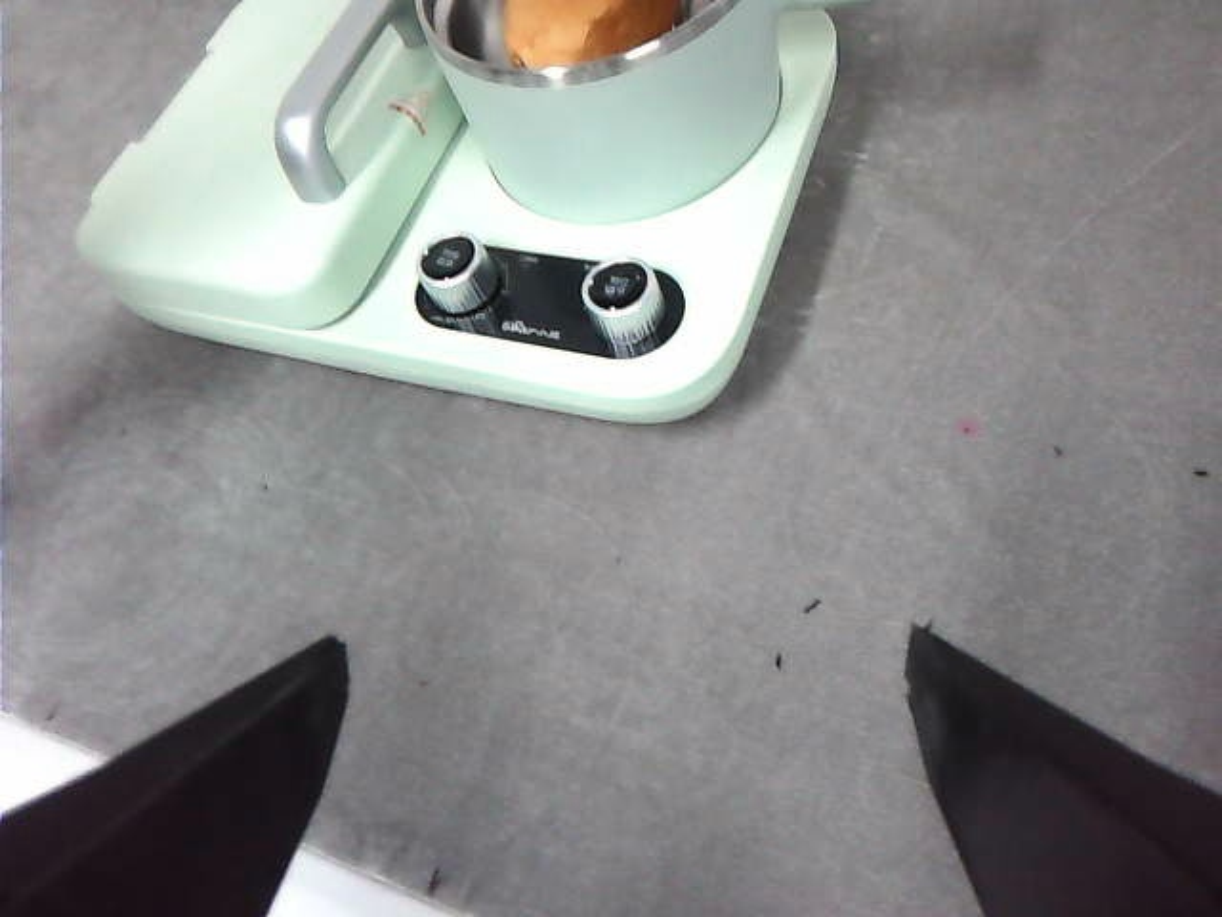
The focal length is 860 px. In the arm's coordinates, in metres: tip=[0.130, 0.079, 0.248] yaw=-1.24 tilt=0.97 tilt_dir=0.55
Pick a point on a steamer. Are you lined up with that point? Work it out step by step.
Steamer: at (621, 125)
Going straight down, the gripper lands at: (807, 871)
Error right in the image: about -0.036 m
Error up in the image: about 0.266 m
Image right, in the arm's axes = (cos(yaw), sin(yaw)) = (cos(-1.24), sin(-1.24)) = (0.325, -0.946)
Image up, in the arm's axes = (-sin(yaw), cos(yaw)) = (0.946, 0.325)
Move = error right * image right + error up * image up = -0.036 * (0.325, -0.946) + 0.266 * (0.946, 0.325) = (0.240, 0.121) m
New position = tip + move = (0.130, 0.079) + (0.240, 0.121) = (0.370, 0.200) m
Length of the move = sqrt(0.240^2 + 0.121^2) = 0.269 m
Lined up (within 0.02 m)? 0.269 >= 0.02, so no
